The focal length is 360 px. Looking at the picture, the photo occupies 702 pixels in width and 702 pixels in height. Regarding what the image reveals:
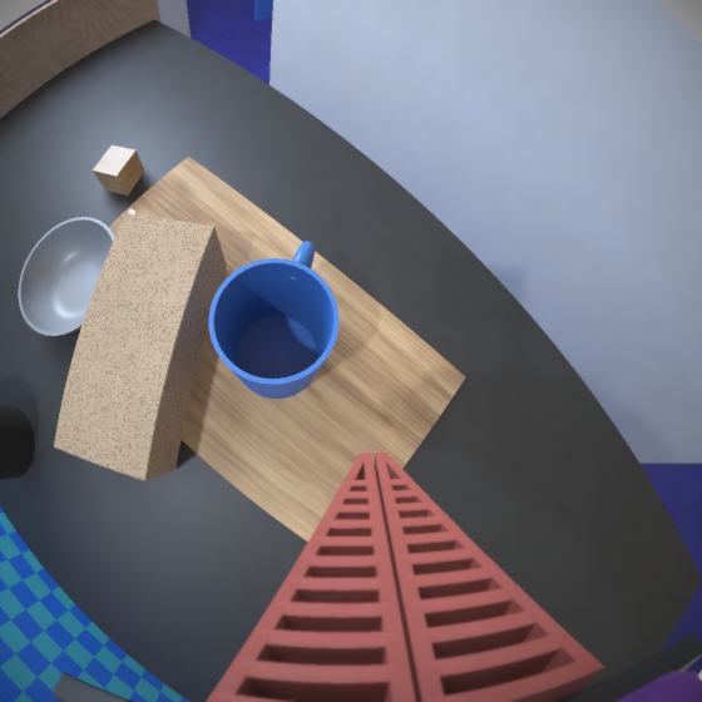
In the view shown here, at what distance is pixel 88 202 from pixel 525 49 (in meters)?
0.610

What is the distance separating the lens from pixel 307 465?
294mm

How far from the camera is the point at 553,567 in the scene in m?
0.316

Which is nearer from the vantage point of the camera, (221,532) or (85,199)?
(221,532)

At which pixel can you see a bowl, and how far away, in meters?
[63, 275], 0.278 meters

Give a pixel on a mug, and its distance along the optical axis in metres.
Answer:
(275, 324), 0.310 metres

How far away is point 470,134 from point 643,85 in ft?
1.087

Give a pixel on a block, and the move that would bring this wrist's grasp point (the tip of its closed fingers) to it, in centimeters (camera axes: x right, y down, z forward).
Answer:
(119, 169), offset (-24.1, -22.3, 15.9)

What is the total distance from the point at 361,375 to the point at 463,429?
11.2cm

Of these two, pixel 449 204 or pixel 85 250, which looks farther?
pixel 449 204

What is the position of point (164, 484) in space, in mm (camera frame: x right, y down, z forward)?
(-161, 115, 270)

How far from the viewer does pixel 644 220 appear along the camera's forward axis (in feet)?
1.336

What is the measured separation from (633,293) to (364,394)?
561 mm

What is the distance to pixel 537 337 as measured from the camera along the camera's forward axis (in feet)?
1.202

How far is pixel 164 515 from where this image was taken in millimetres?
263

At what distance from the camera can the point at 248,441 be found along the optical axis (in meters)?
0.289

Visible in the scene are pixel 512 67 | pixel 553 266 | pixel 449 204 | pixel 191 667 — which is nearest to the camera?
pixel 191 667

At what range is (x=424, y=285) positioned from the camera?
13.85 inches

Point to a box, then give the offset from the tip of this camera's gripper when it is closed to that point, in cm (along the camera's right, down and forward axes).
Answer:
(141, 346), offset (-15.1, -4.4, 9.8)

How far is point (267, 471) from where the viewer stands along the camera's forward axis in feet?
0.941

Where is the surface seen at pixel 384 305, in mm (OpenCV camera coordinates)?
(31, -43, 339)
